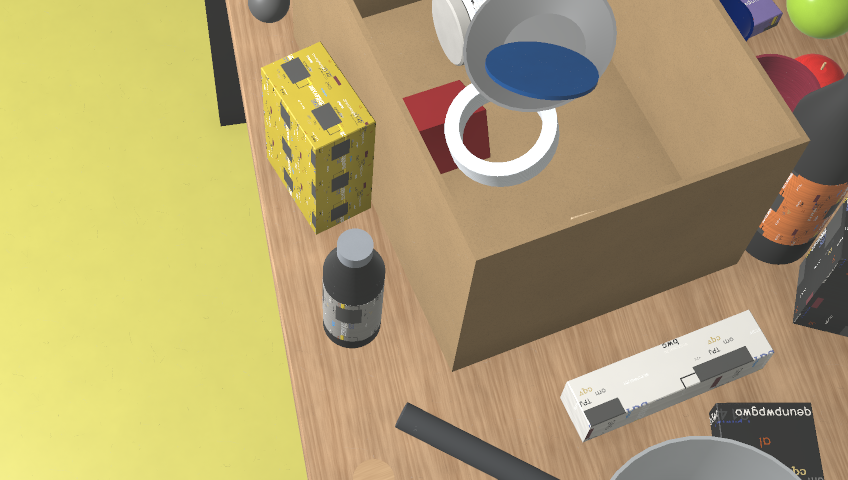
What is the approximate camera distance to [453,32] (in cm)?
131.8

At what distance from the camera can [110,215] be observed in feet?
7.320

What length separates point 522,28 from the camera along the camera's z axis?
4.043 feet

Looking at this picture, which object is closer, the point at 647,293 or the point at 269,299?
the point at 647,293

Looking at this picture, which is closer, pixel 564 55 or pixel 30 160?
pixel 564 55

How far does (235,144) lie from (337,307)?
3.985 feet

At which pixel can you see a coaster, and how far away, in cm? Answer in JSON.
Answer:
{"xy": [541, 70], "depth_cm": 115.8}

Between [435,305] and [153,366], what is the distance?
3.391ft

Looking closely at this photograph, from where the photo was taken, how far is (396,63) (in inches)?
53.62

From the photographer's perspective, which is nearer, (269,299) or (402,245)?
(402,245)

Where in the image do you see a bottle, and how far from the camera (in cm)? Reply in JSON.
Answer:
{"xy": [353, 290], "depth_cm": 111.6}

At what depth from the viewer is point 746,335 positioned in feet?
3.942

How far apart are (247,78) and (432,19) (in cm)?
20.3

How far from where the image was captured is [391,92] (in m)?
1.085

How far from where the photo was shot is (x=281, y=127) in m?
1.199

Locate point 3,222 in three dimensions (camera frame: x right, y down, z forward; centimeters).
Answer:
(-69.5, -2.9, 221.2)

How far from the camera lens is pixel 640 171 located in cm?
132.0

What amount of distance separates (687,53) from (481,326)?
1.054 feet

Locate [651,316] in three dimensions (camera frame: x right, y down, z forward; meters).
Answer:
(0.212, 0.071, 1.249)
